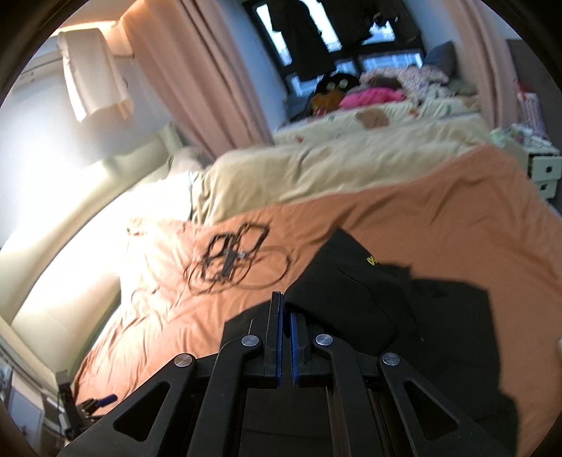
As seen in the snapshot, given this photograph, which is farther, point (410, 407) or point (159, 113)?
point (159, 113)

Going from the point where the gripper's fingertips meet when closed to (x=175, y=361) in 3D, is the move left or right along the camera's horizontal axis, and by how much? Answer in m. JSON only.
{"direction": "left", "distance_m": 0.041}

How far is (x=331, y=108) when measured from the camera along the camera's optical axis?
52.29 inches

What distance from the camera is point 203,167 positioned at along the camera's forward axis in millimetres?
1229

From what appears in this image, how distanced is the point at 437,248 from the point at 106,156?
1573 mm

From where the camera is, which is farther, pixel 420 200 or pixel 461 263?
pixel 420 200

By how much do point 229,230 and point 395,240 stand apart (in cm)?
54.5

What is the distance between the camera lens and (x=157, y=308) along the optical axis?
25.02 inches

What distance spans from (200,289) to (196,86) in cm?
127.1

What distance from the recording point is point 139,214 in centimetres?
91.5

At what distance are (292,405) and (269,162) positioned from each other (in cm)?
86.2

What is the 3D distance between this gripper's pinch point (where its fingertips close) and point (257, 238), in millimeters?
579

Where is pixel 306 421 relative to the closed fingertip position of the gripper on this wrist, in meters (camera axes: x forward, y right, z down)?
(0.114, 0.034, 0.234)

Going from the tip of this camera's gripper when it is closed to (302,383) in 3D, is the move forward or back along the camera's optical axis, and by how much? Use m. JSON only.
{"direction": "back", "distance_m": 0.064}

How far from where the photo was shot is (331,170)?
0.774 m

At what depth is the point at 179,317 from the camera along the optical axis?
1.889 ft

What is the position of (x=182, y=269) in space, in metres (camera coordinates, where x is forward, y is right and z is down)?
(0.726, -0.365, 0.099)

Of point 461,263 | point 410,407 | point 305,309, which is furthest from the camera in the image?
point 461,263

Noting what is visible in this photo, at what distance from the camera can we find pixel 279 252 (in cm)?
63.5

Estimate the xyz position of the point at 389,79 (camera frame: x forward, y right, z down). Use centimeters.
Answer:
(98.9, 68.8, -105.2)

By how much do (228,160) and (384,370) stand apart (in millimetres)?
1055

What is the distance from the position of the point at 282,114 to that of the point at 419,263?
166.5 cm

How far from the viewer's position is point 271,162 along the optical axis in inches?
35.02

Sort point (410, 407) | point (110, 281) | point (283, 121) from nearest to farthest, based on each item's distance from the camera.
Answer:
point (410, 407), point (110, 281), point (283, 121)

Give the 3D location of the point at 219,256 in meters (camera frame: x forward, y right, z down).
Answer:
(0.709, -0.216, 0.050)

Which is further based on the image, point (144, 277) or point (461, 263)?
point (144, 277)

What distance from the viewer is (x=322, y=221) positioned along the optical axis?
0.604 m
